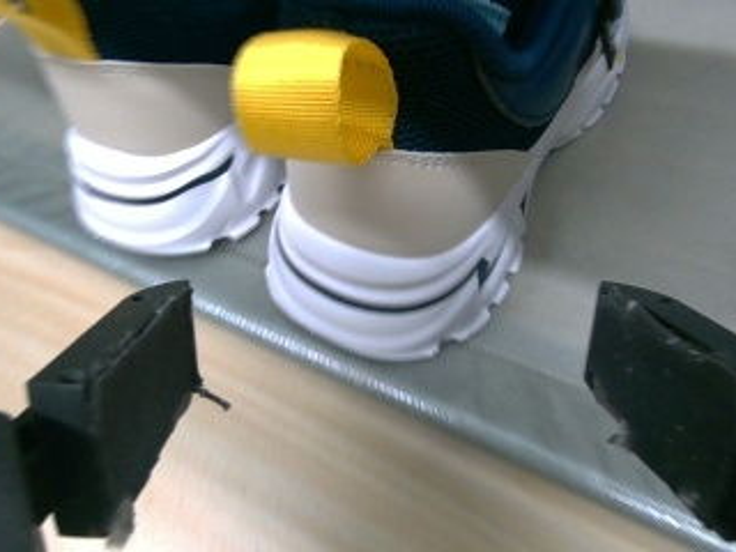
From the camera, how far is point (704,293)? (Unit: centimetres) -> around 15.8 cm
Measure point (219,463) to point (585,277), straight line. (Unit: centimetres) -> around 13.0 cm
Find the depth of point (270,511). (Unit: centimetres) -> around 14.4 cm
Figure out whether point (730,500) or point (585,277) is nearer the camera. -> point (730,500)
